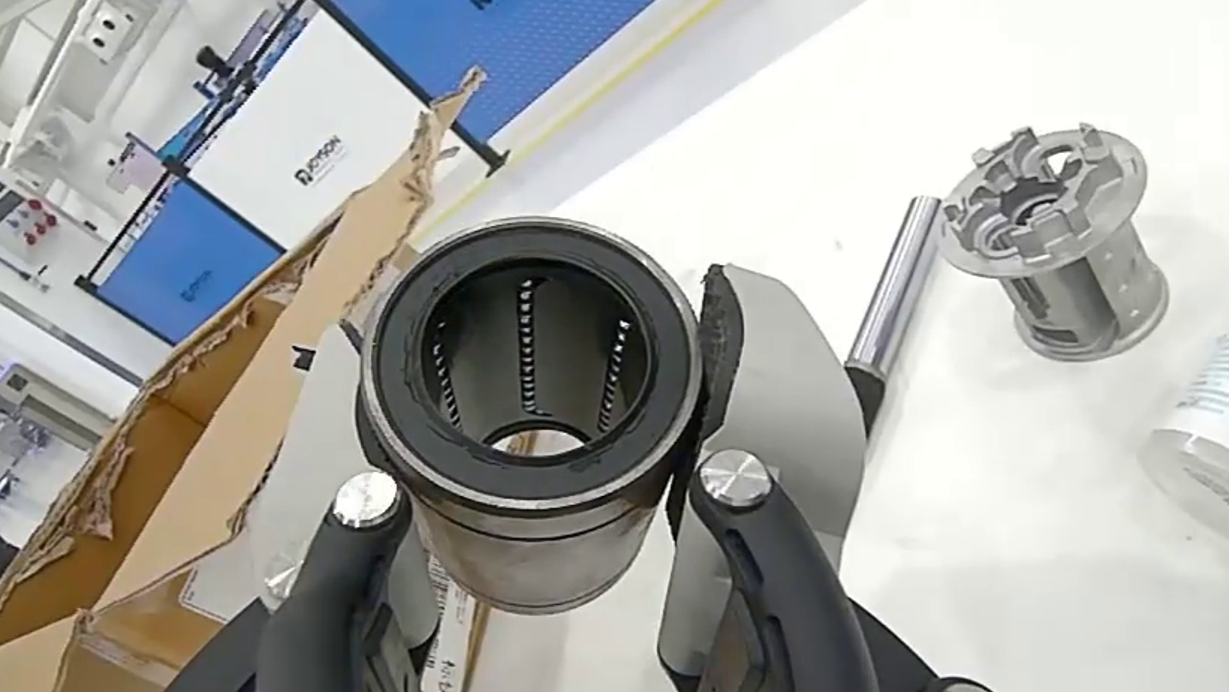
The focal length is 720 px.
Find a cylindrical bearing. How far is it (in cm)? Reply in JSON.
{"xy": [532, 366], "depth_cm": 13.1}
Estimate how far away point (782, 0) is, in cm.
235.3
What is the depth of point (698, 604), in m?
0.089
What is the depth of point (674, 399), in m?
0.101
